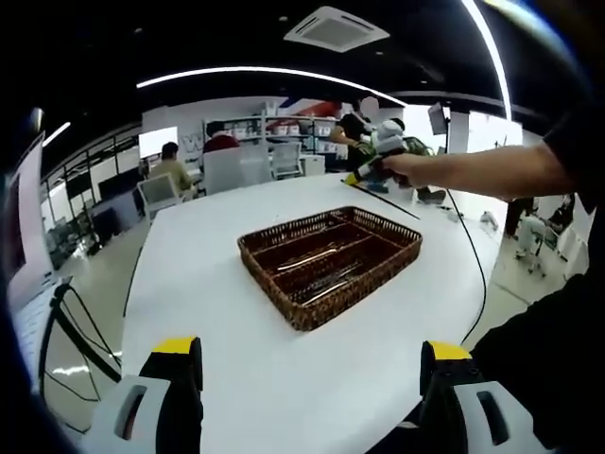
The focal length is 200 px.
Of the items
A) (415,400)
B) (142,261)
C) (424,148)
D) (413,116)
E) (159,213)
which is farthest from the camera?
(413,116)

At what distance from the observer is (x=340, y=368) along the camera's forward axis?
0.718ft

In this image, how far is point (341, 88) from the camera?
3.943 meters

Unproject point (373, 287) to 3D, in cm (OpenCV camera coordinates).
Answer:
(10.6, 7.5, 33.5)

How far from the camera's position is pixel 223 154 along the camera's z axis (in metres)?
1.077

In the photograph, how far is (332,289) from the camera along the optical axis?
336 millimetres

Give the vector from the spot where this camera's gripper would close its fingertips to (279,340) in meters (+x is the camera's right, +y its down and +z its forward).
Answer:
(-0.046, 0.086, 0.132)

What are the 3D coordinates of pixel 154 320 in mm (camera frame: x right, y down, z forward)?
(-278, 133, 248)

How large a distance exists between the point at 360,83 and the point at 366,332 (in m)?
5.216

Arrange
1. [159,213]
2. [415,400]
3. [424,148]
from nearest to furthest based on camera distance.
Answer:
[415,400]
[424,148]
[159,213]

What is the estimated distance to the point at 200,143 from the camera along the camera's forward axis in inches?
132.81

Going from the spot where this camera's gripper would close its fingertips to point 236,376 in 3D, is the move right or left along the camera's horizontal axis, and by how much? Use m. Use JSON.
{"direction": "left", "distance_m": 0.095}

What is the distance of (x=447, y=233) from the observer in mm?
550

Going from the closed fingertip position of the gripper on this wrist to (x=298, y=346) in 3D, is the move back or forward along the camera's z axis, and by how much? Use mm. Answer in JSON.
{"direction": "forward", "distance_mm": 124}

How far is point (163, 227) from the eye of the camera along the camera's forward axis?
616mm

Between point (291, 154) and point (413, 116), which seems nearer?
point (291, 154)

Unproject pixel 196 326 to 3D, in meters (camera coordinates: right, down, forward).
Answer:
(-0.185, 0.130, 0.257)

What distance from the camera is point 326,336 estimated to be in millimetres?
264

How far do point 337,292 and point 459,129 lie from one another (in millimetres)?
5642

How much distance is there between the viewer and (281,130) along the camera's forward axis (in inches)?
155.38

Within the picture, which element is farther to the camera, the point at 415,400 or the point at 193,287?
the point at 193,287

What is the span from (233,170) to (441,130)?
214.5 centimetres

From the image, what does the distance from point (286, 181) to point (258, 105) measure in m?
3.831

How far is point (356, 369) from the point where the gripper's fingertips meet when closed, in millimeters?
154

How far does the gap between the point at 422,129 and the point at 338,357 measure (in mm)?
5537

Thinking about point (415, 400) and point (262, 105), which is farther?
point (262, 105)

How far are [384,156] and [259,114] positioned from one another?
178.29 inches
